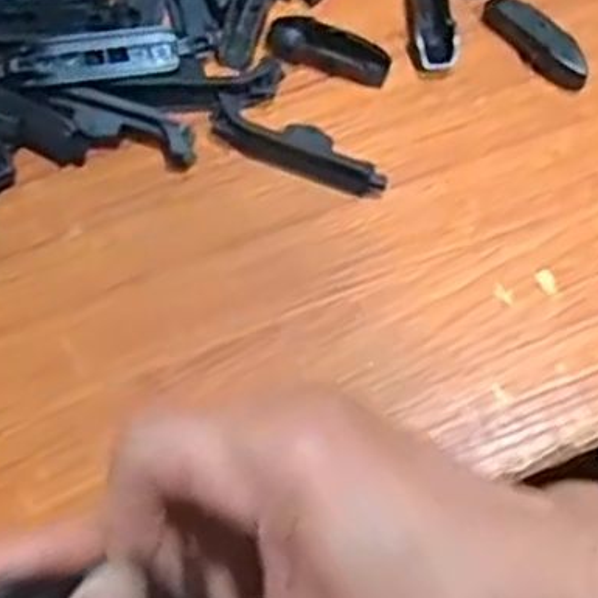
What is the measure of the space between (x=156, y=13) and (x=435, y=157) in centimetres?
13.2

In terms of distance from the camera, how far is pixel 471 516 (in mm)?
260

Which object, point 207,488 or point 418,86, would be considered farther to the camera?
point 418,86

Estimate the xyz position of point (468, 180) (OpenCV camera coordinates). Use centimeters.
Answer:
(6.8, -4.8, 42.1)

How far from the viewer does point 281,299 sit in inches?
16.10

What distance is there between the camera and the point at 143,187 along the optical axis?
42.4 cm

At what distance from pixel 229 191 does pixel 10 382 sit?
11.2cm

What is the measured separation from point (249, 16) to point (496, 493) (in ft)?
0.83

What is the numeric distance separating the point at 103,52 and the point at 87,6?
19 mm

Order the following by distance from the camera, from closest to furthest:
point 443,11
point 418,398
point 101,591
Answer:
point 101,591 < point 418,398 < point 443,11

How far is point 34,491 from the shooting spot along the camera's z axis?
38.2cm

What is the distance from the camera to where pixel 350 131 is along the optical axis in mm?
433

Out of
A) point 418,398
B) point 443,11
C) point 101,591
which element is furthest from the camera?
point 443,11

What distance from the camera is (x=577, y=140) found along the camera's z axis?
42.7cm

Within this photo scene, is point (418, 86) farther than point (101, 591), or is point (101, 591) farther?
point (418, 86)

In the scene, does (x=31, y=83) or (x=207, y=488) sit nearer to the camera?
(x=207, y=488)

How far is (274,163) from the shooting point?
424 mm

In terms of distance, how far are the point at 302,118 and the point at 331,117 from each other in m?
0.01

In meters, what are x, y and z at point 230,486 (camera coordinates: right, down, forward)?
(-0.017, 0.046, 0.260)

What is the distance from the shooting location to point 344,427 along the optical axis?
262 mm

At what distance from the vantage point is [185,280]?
41.2 cm

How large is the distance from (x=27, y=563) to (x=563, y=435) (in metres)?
0.21

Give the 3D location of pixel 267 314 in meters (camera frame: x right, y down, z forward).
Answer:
(-0.012, 0.006, 0.406)
